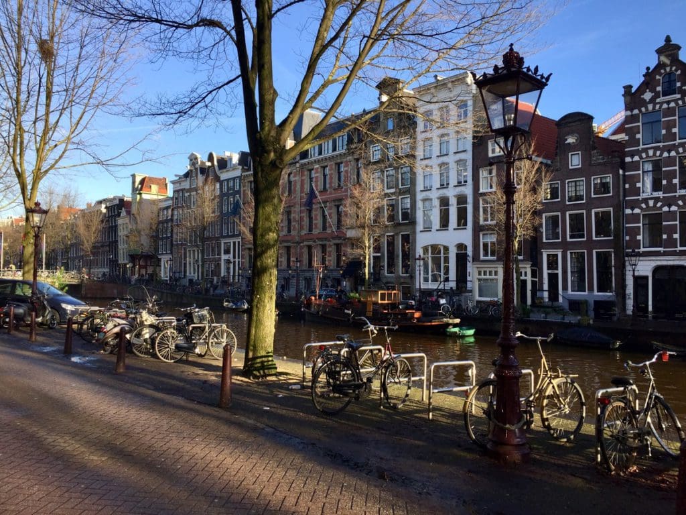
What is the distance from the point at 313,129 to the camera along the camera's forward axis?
10.1 m

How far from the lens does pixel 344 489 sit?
4.63 m

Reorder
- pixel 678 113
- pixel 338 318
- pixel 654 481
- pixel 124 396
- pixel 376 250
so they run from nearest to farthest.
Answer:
pixel 654 481, pixel 124 396, pixel 678 113, pixel 338 318, pixel 376 250

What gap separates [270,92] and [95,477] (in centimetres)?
730

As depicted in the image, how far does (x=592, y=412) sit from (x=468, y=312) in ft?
68.2

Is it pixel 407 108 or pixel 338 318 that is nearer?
pixel 407 108

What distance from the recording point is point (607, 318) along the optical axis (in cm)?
2922

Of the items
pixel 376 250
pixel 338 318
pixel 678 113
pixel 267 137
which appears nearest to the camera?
pixel 267 137

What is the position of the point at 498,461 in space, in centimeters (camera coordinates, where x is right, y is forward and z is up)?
(158, 546, -207)

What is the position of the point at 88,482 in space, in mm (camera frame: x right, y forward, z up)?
(-2162, 4570, -1907)

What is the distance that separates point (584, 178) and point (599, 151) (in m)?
1.71

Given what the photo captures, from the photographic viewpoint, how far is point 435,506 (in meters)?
4.34

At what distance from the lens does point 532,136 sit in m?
35.3

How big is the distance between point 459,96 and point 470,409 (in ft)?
21.7

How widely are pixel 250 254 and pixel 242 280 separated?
340 cm

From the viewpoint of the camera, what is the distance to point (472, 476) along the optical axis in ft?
16.5

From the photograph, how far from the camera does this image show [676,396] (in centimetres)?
1459

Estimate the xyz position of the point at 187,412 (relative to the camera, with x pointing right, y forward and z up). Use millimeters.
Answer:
(-2082, 7203, -2065)

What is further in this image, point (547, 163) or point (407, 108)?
point (547, 163)

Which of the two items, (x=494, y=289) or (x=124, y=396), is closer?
(x=124, y=396)

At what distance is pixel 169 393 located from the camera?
8.34m

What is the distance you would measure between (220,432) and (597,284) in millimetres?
29781

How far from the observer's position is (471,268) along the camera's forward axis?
3809cm
